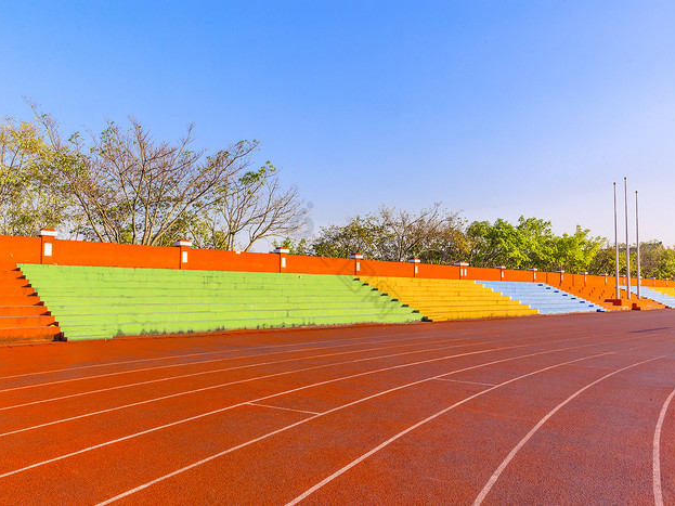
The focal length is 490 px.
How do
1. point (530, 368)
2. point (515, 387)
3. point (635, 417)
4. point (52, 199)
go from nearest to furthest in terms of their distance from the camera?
1. point (635, 417)
2. point (515, 387)
3. point (530, 368)
4. point (52, 199)

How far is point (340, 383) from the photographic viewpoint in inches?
282

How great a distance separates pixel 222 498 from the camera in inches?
128

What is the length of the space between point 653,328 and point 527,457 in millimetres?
17914

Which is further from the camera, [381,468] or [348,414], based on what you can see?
[348,414]

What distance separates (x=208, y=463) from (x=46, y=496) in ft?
3.60

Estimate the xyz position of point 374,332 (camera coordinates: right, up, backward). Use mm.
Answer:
(1183, -2538, -15780)

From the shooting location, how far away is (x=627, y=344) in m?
13.0

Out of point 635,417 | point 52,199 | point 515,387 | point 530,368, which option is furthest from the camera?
point 52,199

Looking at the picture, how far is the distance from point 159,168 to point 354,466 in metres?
27.4

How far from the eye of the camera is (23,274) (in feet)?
47.6

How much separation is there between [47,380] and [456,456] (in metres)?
6.07

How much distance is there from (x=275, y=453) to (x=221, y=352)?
6.51 m

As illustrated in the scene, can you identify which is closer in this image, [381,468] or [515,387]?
[381,468]

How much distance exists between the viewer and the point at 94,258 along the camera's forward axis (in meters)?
18.2

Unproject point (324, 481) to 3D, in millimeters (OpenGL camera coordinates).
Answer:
(-93, -1650, -3555)

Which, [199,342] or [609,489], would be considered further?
[199,342]

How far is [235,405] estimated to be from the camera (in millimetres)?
5708

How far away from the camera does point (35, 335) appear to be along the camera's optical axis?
11689mm

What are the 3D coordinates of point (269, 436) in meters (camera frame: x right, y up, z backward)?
(-0.63, -1.70, -4.59)

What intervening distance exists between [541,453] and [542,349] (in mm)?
8044

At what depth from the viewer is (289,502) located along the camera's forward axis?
3.21 meters

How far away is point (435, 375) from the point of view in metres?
7.86
